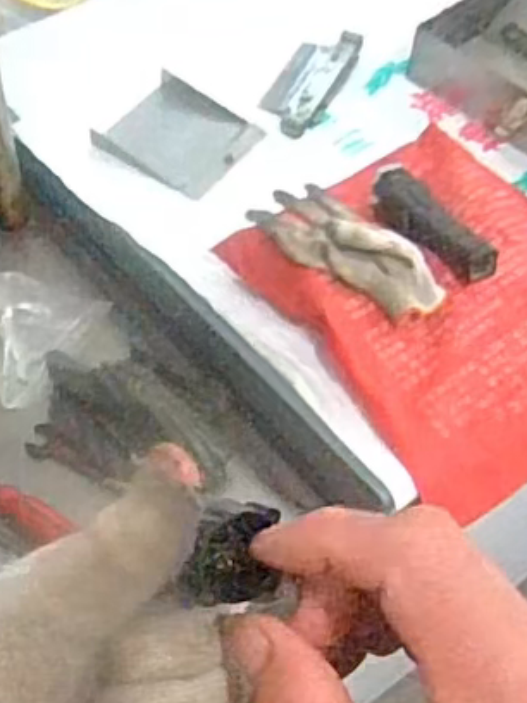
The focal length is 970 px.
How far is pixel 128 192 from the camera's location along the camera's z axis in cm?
96.4

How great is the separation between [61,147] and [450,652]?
83.6 centimetres

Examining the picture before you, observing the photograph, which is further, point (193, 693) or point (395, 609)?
point (193, 693)

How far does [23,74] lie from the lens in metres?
1.062

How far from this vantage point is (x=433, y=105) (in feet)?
3.479

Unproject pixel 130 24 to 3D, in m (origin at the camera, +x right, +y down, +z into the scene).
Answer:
(-0.157, -0.377, 1.161)

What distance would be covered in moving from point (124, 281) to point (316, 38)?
0.391m

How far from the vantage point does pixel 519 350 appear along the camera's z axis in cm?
85.9

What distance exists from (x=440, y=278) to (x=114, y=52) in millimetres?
483

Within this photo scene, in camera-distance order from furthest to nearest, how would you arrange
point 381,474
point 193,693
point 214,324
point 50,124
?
point 50,124 > point 214,324 > point 381,474 > point 193,693

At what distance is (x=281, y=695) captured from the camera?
25.5 centimetres

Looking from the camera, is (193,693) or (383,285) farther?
(383,285)

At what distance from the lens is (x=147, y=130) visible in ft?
3.328

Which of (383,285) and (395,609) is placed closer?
(395,609)

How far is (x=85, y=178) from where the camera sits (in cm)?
96.7

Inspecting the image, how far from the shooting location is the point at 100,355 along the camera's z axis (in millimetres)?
862

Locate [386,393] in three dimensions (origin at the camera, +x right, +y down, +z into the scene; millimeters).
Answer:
(102, 37, 812)

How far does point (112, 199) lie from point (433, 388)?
0.366 metres

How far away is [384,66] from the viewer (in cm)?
110.8

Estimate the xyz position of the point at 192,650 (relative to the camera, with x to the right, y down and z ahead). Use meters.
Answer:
(-0.021, 0.088, 0.276)

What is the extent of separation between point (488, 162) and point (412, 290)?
0.813ft

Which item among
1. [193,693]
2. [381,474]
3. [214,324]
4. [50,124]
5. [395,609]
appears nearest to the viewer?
[395,609]

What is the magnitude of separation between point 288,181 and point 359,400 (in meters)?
0.265
